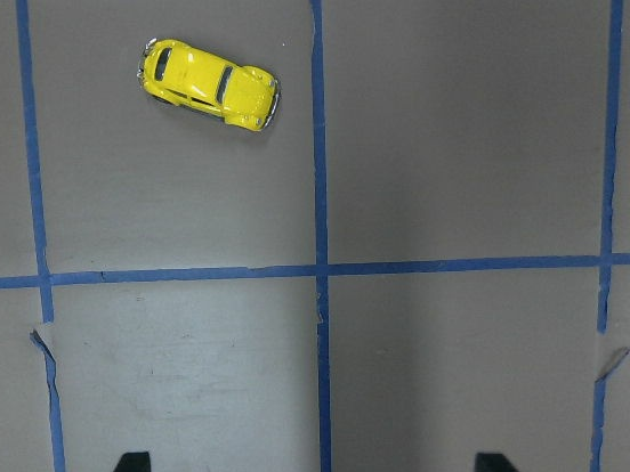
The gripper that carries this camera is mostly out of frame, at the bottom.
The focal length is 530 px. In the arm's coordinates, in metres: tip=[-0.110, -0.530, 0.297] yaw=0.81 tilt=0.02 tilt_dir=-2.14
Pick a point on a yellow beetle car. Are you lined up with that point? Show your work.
Yellow beetle car: pixel (209, 86)
Where the gripper would land: (290, 302)
Offset right in the picture ≈ -0.063 m
Offset up in the picture ≈ 0.178 m
Picture right, in the arm's axes = (cos(yaw), sin(yaw)) = (cos(0.81), sin(0.81)) = (0.689, 0.724)
Picture up, in the arm's axes = (-sin(yaw), cos(yaw)) = (-0.724, 0.689)
Move = offset right × picture right + offset up × picture up = -0.063 × (0.689, 0.724) + 0.178 × (-0.724, 0.689) = (-0.172, 0.077) m
New position = tip + move = (-0.110, -0.530) + (-0.172, 0.077) = (-0.282, -0.453) m
Length of the move = √((-0.172)² + 0.077²) = 0.188 m
Lined up (within 0.02 m)? 0.188 ≥ 0.02, so no
